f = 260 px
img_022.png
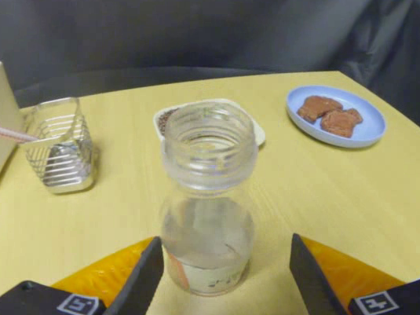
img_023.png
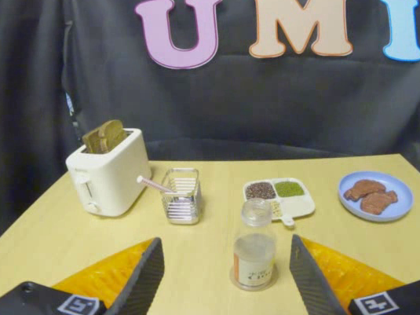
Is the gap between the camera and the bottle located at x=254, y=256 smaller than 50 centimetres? yes
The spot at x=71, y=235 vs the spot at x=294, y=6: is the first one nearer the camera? yes
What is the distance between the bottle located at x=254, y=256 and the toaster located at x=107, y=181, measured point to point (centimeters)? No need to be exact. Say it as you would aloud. thirty-four centimetres
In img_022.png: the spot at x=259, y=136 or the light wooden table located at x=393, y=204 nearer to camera the light wooden table located at x=393, y=204
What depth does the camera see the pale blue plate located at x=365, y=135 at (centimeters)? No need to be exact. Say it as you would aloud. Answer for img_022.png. thirty-nine centimetres
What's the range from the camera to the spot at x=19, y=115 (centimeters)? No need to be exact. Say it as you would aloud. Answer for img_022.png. thirty-seven centimetres
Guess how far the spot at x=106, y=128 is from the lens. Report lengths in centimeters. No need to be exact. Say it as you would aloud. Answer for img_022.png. forty centimetres
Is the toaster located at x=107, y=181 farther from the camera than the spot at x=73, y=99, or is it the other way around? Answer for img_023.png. the spot at x=73, y=99
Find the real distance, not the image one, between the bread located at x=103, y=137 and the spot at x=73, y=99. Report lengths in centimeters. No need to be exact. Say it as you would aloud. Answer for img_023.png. forty-six centimetres
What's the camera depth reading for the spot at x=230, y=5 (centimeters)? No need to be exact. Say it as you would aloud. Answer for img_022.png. fifty-five centimetres
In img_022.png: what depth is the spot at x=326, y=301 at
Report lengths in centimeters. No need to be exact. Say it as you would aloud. eight centimetres
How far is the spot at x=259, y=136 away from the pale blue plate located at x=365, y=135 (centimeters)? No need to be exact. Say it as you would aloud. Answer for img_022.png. twenty centimetres
